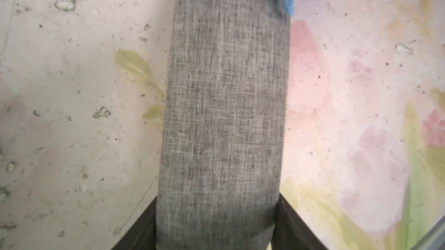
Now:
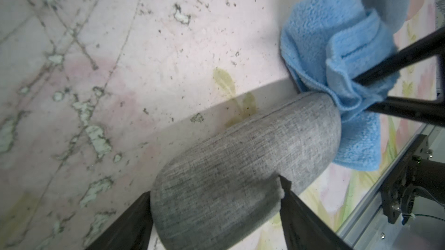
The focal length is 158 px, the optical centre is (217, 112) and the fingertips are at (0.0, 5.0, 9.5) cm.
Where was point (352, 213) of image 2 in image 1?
[427, 238]
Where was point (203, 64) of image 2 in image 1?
[100, 49]
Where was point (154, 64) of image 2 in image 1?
[39, 62]
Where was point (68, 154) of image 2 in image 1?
out of view
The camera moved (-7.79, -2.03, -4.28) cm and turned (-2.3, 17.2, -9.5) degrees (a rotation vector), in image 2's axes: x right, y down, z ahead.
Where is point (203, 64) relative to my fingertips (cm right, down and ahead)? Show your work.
Same point in image 1: (100, 49)
Lens distortion: small
With the camera's turn undone = (100, 49) rotated by (2.3, -17.2, 9.5) degrees = (17, -12)
Parallax in x = 17 - 203 = -186 px
Pixels from centre = 17 - 217 = -200 px
Depth = (focal length · move right - pixels from centre · move ahead) / parallax = (158 · (-7.79) - (-200) · (-4.28)) / (-186) = (-1230.82 - 856) / (-186) = -2086.82 / (-186) = 11.2 cm
Right of the camera ≈ -1.0 cm
Down from the camera ≈ -3.2 cm
Offset = (right, down, depth) - fingertips = (-1.0, -3.2, 11.2) - (0.0, 5.0, 9.5) = (-1.0, -8.2, 1.7) cm
Is that point where the fingertips would close? no
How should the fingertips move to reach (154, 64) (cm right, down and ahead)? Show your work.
Same point in image 1: (39, 62)
Lens distortion: small
With the camera's turn undone = (39, 62) rotated by (2.3, -17.2, 9.5) degrees = (-117, -30)
Parallax in x = -117 - 154 = -271 px
Pixels from centre = -117 - 217 = -334 px
Depth = (focal length · move right - pixels from centre · move ahead) / parallax = (158 · (-7.79) - (-334) · (-4.28)) / (-271) = (-1230.82 - 1429.52) / (-271) = -2660.34 / (-271) = 9.8 cm
Right of the camera ≈ -4.0 cm
Down from the camera ≈ -2.8 cm
Offset = (right, down, depth) - fingertips = (-4.0, -2.8, 9.8) - (0.0, 5.0, 9.5) = (-4.0, -7.8, 0.3) cm
Is that point where the fingertips would close? no
